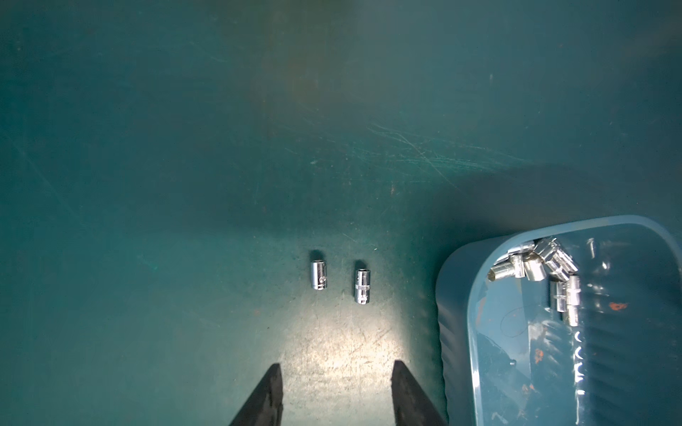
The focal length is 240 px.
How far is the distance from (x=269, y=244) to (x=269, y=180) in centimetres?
4.9

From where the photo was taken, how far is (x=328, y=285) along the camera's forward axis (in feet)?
0.660

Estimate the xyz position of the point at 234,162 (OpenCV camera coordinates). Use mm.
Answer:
(-83, -45, 191)

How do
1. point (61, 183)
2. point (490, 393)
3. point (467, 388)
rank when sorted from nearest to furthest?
point (467, 388)
point (61, 183)
point (490, 393)

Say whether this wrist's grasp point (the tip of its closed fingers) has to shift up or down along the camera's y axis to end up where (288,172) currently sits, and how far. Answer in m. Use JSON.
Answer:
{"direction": "up", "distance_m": 0.088}

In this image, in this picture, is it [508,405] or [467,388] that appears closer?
[467,388]

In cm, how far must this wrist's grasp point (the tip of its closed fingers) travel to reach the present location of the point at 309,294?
10.8

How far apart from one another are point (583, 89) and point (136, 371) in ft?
1.477

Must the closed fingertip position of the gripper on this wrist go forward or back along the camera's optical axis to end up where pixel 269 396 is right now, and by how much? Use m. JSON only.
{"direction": "back", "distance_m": 0.021}

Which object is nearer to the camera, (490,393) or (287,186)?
(287,186)

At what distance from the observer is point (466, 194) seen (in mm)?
212

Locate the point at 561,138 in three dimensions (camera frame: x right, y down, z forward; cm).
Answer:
(20.7, -7.3, 22.1)

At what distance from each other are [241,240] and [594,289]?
0.310m

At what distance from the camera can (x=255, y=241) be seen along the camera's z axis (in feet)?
0.638

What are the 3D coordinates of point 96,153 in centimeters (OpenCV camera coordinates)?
(-18.4, -4.9, 18.1)

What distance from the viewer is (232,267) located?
0.634 ft

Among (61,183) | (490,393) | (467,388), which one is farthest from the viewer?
(490,393)

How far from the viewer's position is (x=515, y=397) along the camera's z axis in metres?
0.221

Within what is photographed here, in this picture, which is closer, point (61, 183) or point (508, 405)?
point (61, 183)

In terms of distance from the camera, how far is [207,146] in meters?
0.189

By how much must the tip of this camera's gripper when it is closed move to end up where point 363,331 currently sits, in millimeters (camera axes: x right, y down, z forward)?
(22, 38, 110)

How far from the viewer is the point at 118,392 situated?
0.187 m

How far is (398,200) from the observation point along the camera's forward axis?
0.206m

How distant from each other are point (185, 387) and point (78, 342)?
87mm

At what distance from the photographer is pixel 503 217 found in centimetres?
21.6

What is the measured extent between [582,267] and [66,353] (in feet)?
1.424

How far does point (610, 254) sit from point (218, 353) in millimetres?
328
